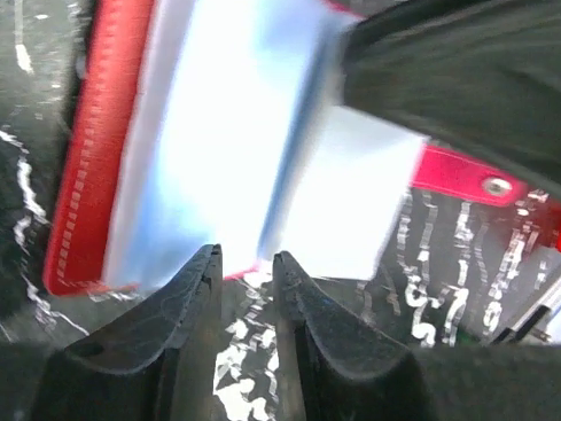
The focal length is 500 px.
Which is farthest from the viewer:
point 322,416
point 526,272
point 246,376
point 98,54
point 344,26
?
point 526,272

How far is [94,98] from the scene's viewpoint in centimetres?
12.3

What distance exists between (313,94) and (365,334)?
0.342ft

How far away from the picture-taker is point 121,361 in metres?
0.067

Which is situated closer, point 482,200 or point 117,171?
point 117,171

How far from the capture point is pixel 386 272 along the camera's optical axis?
0.278 m

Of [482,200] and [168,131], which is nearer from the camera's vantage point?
[168,131]

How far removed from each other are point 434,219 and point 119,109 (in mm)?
213

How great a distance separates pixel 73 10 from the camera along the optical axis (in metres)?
0.116

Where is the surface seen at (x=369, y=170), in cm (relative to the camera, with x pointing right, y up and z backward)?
(3.4, 1.5, -19.1)

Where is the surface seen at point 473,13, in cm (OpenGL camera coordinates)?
(4.1, 4.2, -10.7)

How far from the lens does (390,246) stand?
0.270 m

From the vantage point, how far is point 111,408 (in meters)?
0.048

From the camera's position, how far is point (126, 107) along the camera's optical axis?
0.128 metres

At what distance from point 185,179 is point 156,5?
48mm

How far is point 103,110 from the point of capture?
125mm

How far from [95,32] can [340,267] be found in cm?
12.8

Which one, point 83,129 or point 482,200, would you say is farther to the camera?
point 482,200

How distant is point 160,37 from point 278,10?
4.2 cm

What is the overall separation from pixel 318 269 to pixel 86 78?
0.114 metres

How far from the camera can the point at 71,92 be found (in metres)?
0.124

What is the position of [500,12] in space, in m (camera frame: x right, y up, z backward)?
(0.045, 0.041, -0.103)

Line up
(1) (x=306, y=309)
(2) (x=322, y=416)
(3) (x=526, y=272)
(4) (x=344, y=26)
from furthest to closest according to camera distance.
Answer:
(3) (x=526, y=272)
(4) (x=344, y=26)
(1) (x=306, y=309)
(2) (x=322, y=416)
